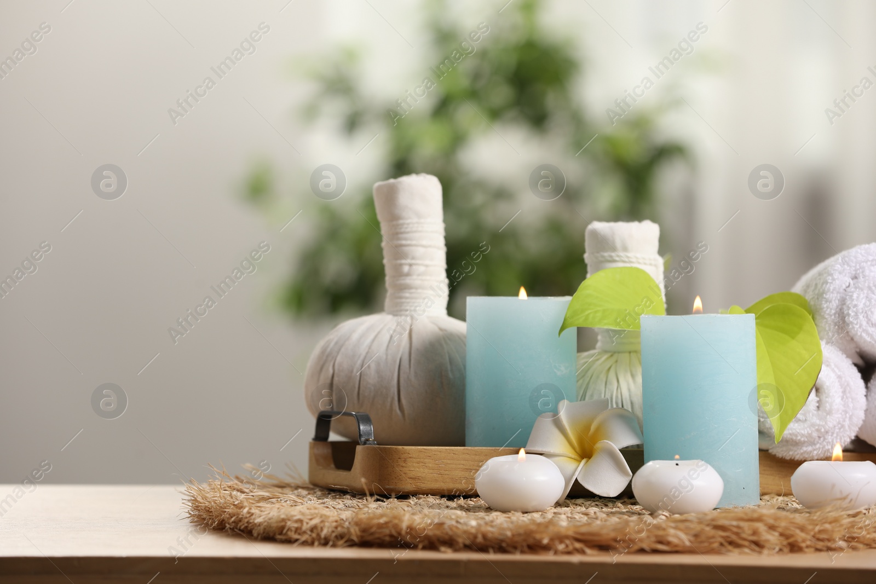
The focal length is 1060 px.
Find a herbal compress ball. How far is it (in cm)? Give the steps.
Pixel: (401, 337)
Edge pixels: (388, 442), (420, 174)
Size in the image = √((420 - 388)² + (442 - 174)²) = 270 px
Physical size ≈ 18.9 cm
Distance from the camera = focal length · physical size / size in the image = 1060 · 18.9 / 270 = 74.2 cm
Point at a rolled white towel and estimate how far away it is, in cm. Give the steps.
Pixel: (823, 412)
Edge pixels: (787, 458), (857, 368)
Size in the image = √((857 - 787)² + (458 - 368)²) = 114 px
Physical size ≈ 7.4 cm
Distance from the camera = focal length · physical size / size in the image = 1060 · 7.4 / 114 = 68.8 cm
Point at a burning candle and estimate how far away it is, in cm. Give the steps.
Pixel: (703, 397)
Edge pixels: (681, 316), (731, 503)
Size in the image = √((731 - 681)² + (503 - 316)²) = 194 px
Physical size ≈ 11.8 cm
Distance from the camera = focal length · physical size / size in the image = 1060 · 11.8 / 194 = 64.5 cm
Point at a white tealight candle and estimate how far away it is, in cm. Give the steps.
Pixel: (519, 483)
Edge pixels: (475, 481), (565, 483)
Size in the image = √((565 - 475)² + (483 - 481)²) = 90 px
Physical size ≈ 5.2 cm
Distance from the camera = focal length · physical size / size in the image = 1060 · 5.2 / 90 = 61.2 cm
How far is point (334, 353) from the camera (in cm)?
75.1
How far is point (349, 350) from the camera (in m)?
0.75
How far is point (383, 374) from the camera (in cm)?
73.0
